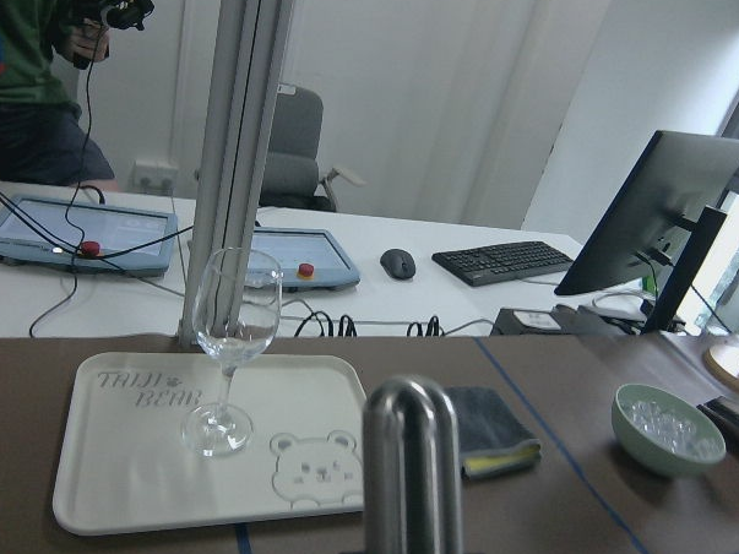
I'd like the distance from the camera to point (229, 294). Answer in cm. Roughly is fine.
Approximately 49 cm

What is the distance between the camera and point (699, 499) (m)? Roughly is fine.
Approximately 0.67 m

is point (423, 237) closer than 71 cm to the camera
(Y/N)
N

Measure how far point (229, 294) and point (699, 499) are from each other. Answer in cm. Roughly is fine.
Approximately 60 cm

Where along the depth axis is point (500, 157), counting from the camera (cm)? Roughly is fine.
Approximately 255 cm

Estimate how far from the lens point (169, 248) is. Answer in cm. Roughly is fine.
Approximately 106 cm

